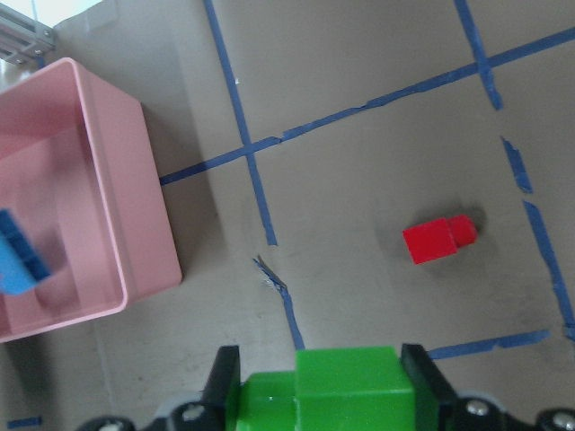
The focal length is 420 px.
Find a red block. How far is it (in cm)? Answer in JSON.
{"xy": [434, 240], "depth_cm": 34.7}
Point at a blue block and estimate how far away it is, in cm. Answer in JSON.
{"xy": [22, 268], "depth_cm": 49.1}
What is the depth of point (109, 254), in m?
0.491
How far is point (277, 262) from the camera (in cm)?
42.6
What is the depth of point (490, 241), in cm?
36.2
